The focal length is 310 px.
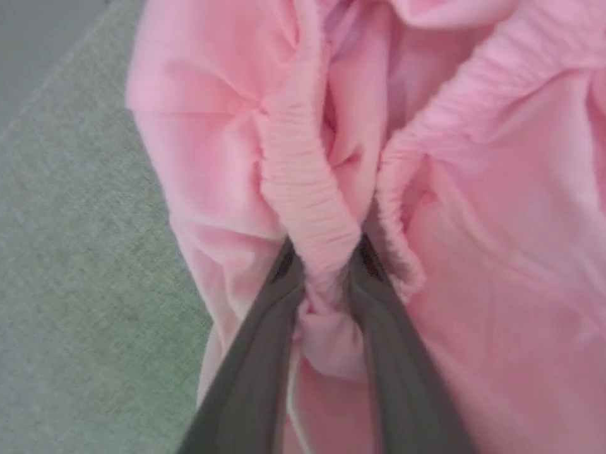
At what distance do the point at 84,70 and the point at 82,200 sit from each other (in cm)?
4.5

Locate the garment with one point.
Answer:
(512, 221)

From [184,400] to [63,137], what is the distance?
3.81 inches

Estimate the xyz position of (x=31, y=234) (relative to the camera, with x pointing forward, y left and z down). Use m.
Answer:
(0.104, 0.092, 0.003)

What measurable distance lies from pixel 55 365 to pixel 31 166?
0.070 metres

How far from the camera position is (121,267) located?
4.02 inches

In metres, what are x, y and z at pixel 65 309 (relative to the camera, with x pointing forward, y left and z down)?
(0.106, 0.080, 0.028)

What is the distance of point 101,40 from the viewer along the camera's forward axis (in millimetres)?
105

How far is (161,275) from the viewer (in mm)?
101

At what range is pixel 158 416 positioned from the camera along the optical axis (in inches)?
4.26

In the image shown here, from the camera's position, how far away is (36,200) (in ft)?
0.338

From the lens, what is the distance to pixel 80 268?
10.3cm

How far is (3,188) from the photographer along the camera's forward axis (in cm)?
10.6

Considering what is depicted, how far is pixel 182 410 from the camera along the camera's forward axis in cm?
10.7
